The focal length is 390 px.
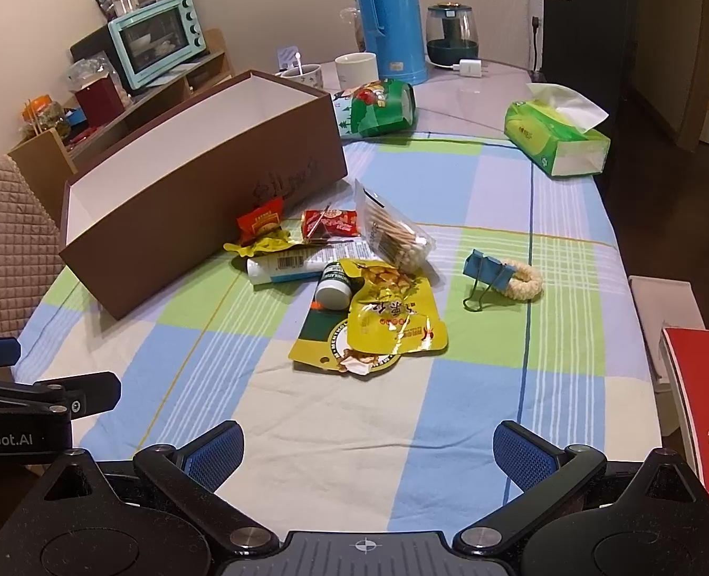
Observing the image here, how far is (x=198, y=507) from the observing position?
0.201 feet

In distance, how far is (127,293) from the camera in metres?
0.40

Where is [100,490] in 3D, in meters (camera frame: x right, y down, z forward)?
(-0.051, 0.039, 0.059)

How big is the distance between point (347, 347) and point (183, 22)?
157.1 centimetres

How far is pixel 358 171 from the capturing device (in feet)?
1.71

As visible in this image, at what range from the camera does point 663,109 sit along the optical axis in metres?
2.01

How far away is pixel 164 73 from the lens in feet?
3.93

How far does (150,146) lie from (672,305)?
3.870 feet

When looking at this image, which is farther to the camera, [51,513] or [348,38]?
[348,38]

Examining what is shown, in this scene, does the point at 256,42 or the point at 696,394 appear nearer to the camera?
the point at 696,394

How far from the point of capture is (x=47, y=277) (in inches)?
36.13

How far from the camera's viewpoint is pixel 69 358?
14.86 inches

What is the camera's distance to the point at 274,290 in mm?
390

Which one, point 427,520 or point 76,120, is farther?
point 76,120

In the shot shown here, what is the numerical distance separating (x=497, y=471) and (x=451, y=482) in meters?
0.03

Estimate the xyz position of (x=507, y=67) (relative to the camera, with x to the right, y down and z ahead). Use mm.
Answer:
(375, -566, 826)

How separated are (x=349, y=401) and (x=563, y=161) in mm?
401
